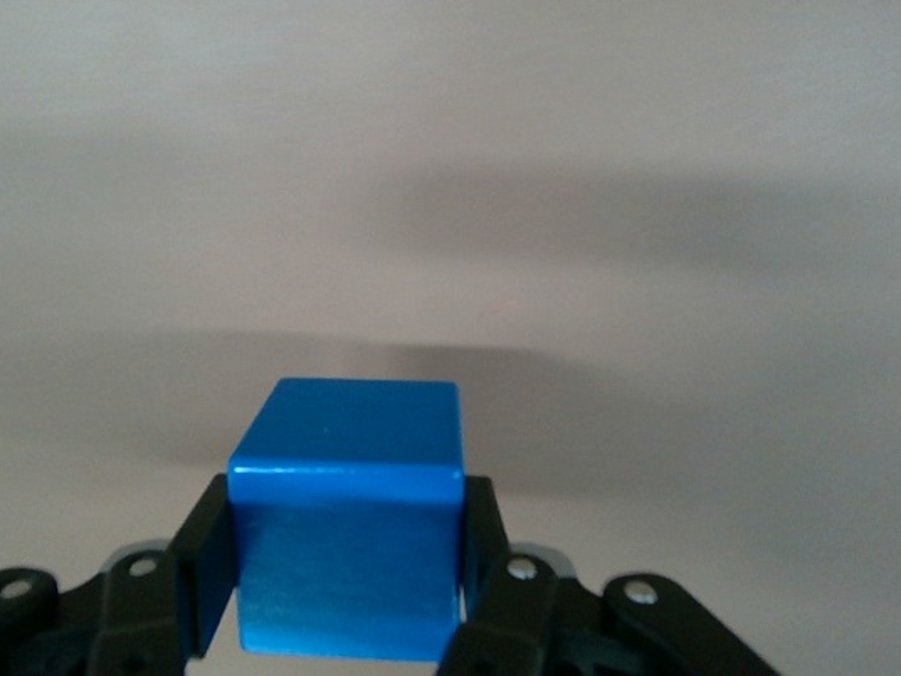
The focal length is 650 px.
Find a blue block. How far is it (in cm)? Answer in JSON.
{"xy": [343, 533], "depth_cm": 13.6}
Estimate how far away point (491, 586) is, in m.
0.11
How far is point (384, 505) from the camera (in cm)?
13.4
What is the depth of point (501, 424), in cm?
23.8
